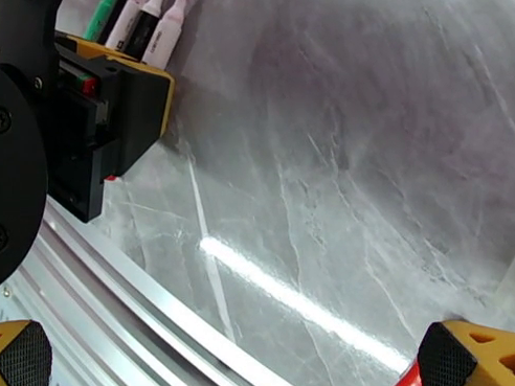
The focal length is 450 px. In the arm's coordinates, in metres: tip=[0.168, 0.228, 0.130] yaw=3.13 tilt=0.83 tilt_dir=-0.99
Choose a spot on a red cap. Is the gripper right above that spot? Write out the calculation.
Red cap: pixel (405, 385)
Going straight down, the gripper lands at: (374, 276)
Error right in the image ≈ 0.021 m
Error up in the image ≈ -0.052 m
Image right, in the arm's axes = (cos(yaw), sin(yaw)) = (cos(3.13), sin(3.13)) = (-1.000, 0.012)
Image up, in the arm's axes = (-sin(yaw), cos(yaw)) = (-0.012, -1.000)
Move = error right × image right + error up × image up = 0.021 × (-1.000, 0.012) + (-0.052) × (-0.012, -1.000) = (-0.020, 0.052) m
Target = tip + move = (0.168, 0.228) + (-0.020, 0.052) = (0.148, 0.280) m
Distance to move = √((-0.020)² + 0.052²) = 0.056 m
Lined up (within 0.02 m)? 0.056 ≥ 0.02, so no
